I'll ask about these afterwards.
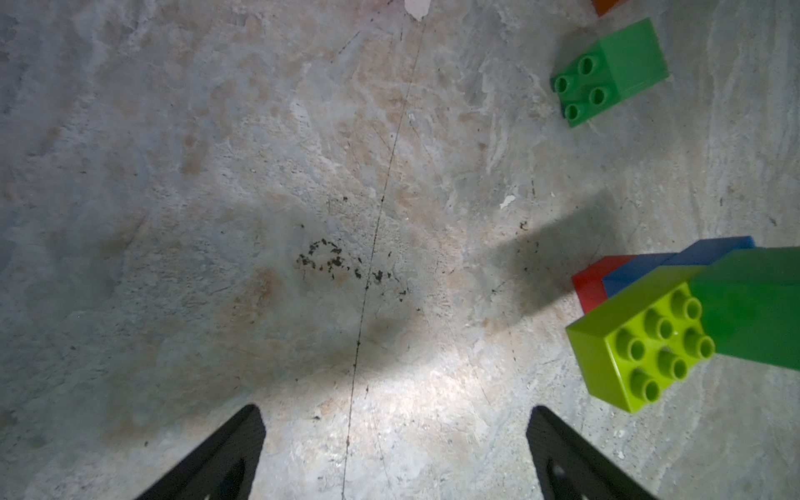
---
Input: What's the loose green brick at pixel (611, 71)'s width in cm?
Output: Looks like 3.2 cm.
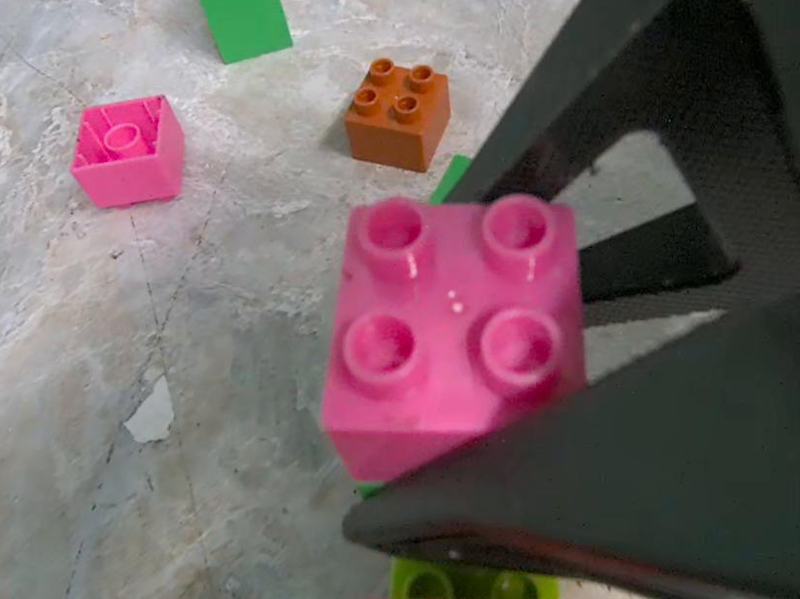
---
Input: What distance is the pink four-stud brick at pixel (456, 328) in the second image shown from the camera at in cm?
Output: The depth is 8.1 cm.
